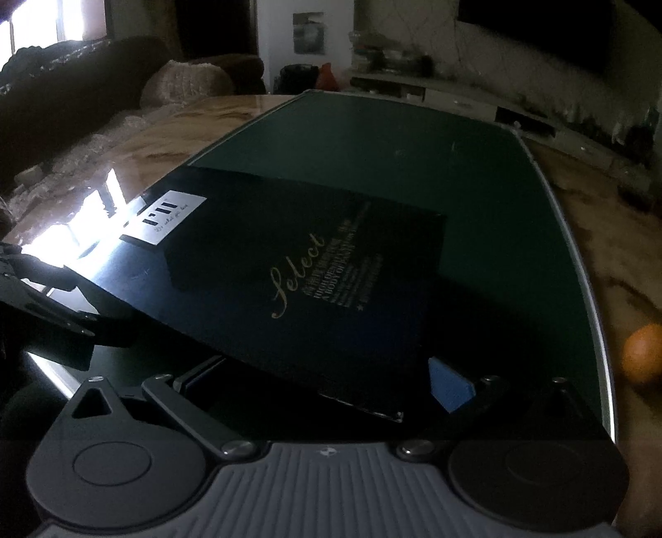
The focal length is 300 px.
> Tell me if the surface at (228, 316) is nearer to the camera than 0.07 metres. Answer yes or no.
no
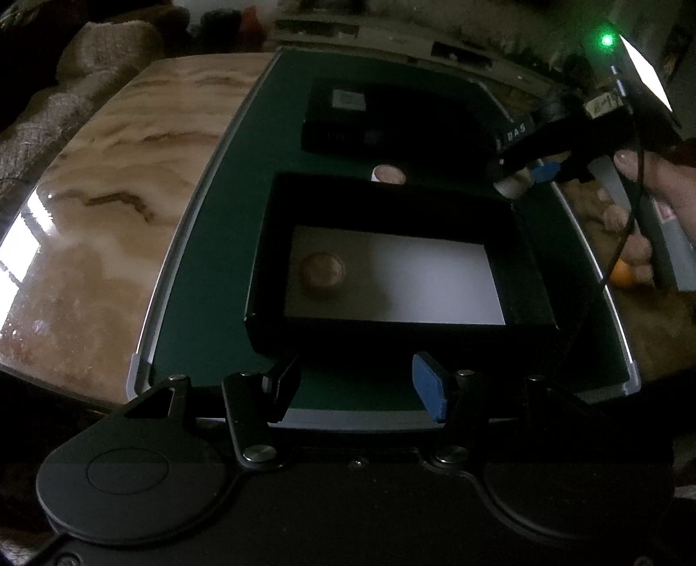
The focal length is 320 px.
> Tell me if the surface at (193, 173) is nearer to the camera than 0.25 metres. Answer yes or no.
no
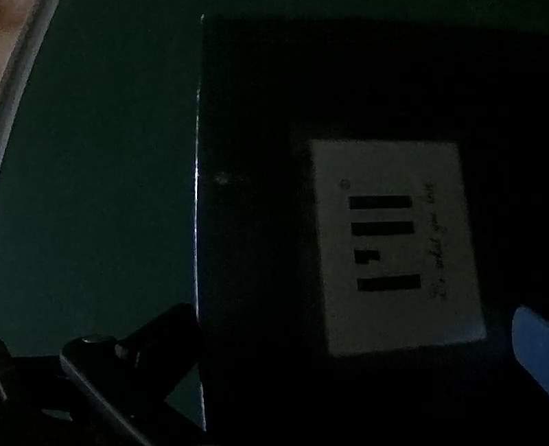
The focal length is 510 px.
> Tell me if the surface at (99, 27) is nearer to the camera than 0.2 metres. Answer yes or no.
no
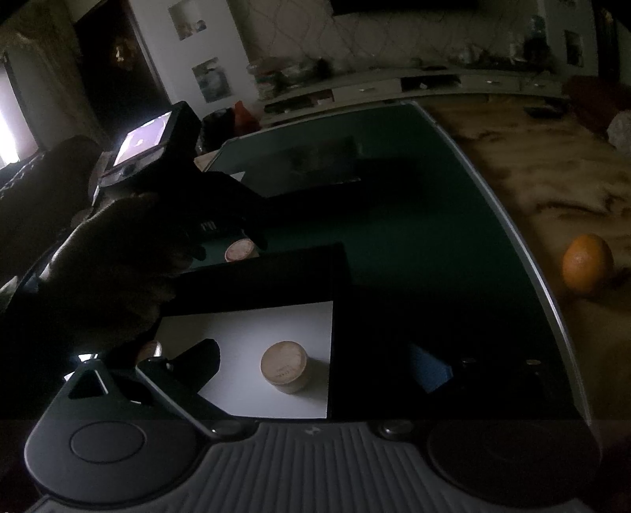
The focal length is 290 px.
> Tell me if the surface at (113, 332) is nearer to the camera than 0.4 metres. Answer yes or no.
yes
